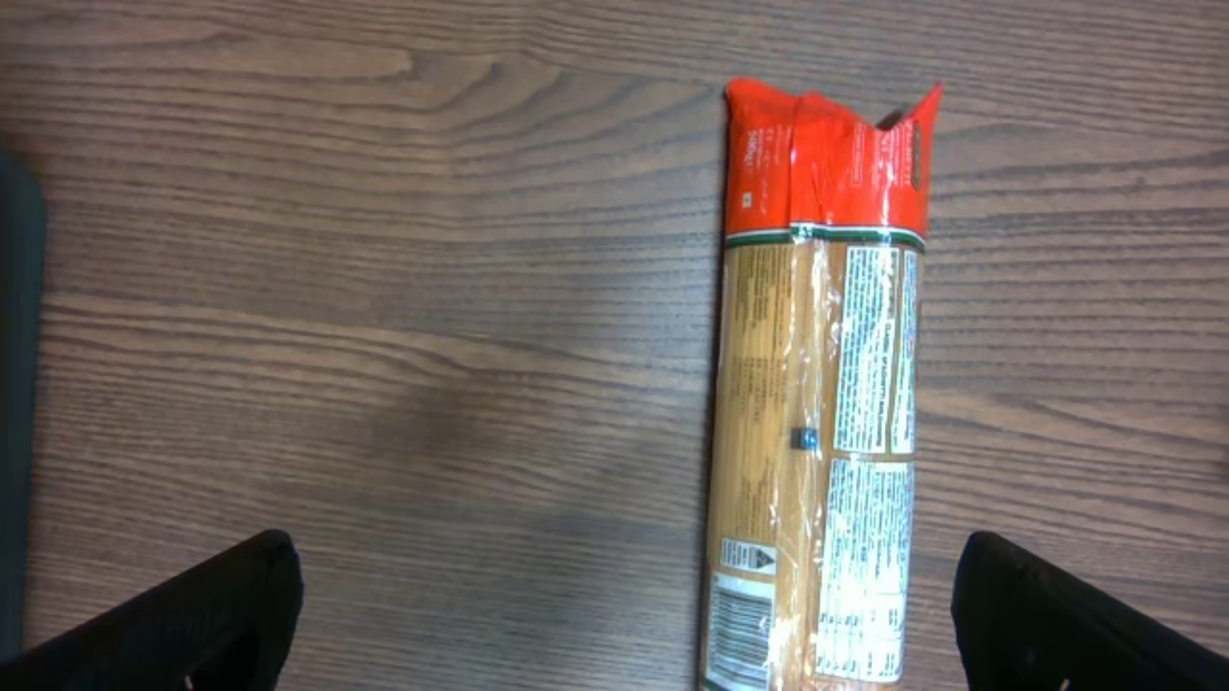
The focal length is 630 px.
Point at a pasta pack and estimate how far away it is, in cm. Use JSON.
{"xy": [817, 384], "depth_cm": 22.8}
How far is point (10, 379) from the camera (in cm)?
26.7
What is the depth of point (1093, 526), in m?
0.270
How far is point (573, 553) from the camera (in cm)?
27.1
